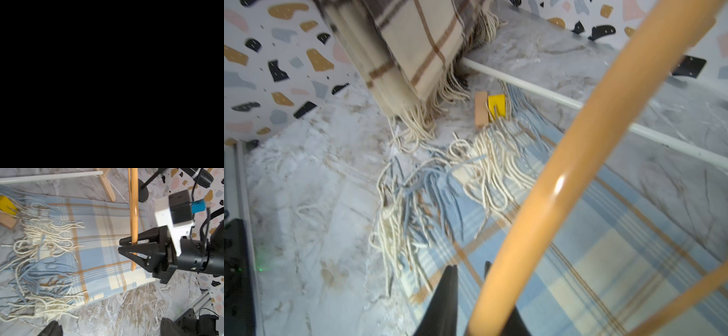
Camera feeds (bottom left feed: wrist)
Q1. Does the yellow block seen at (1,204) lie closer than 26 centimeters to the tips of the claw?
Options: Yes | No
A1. No

